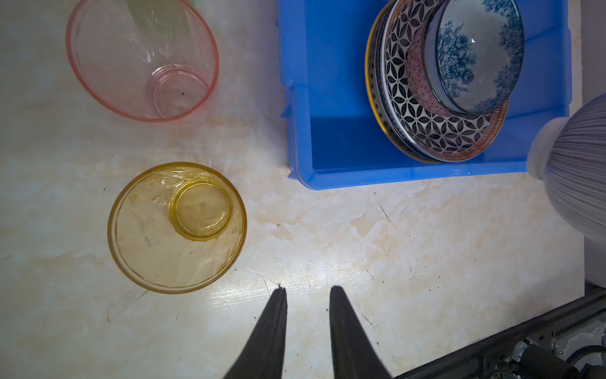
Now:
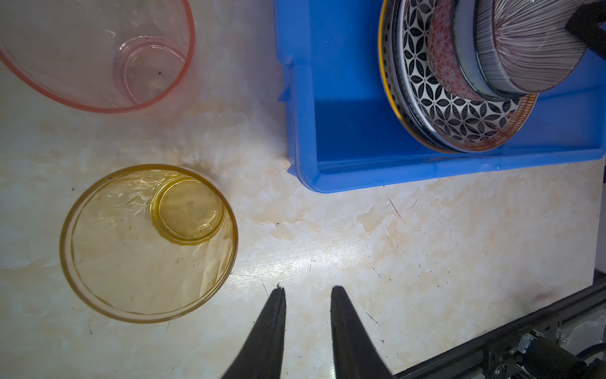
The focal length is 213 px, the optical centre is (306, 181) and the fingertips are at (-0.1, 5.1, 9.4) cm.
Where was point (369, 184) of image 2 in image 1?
[358, 183]
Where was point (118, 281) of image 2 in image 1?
[147, 260]
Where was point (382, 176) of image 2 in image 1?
[369, 177]
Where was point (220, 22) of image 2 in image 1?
[233, 53]
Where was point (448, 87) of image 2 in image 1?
[425, 105]
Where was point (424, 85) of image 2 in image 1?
[406, 105]
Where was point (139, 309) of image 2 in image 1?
[163, 283]
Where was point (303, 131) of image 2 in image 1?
[301, 141]
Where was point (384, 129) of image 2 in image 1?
[373, 142]
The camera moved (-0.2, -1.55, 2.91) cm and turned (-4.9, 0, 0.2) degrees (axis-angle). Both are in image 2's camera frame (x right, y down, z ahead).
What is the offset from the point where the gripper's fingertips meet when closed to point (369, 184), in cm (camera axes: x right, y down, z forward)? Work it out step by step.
Same point in image 1: (358, 183)
Lens distortion: small
Without the rotation = (358, 183) rotated by (4.9, 0, -0.2) degrees = (358, 165)
Shift in y = 165 − 184 = -19 px
Pixels from centre = 165 − 181 = -16 px
Depth = (focal length × move down − pixels from centre × move ahead) / shift = (213 × (-1.55) − (-16) × 2.91) / (-19) = (-330.15 − (-46.56)) / (-19) = -283.59 / (-19) = 14.9 cm
Right of the camera = (x − centre x) × depth / focal length = (369 − 306) × 14.9 / 213 = 4.4 cm
Down from the camera = (y − centre y) × depth / focal length = (184 − 181) × 14.9 / 213 = 0.2 cm
From the fingertips = (right, down, depth) − fingertips = (4.4, 0.2, 14.9) − (-0.1, 5.1, 9.4) = (4.5, -4.9, 5.5) cm
Between the fingers? no
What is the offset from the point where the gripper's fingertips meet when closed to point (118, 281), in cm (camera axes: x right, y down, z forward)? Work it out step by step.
Same point in image 1: (147, 260)
Lens distortion: small
Without the rotation = (147, 260) rotated by (4.9, 0, -0.2) degrees = (152, 240)
Shift in y = 240 − 281 = -41 px
Pixels from centre = 240 − 181 = 59 px
Depth = (focal length × move down − pixels from centre × move ahead) / shift = (213 × (-1.55) − 59 × 2.91) / (-41) = (-330.15 − 171.69) / (-41) = -501.84 / (-41) = 12.2 cm
Right of the camera ≈ -10.8 cm
Down from the camera ≈ 5.4 cm
From the fingertips = (right, down, depth) − fingertips = (-10.8, 5.4, 12.2) − (-0.1, 5.1, 9.4) = (-10.7, 0.3, 2.8) cm
Between the fingers? no
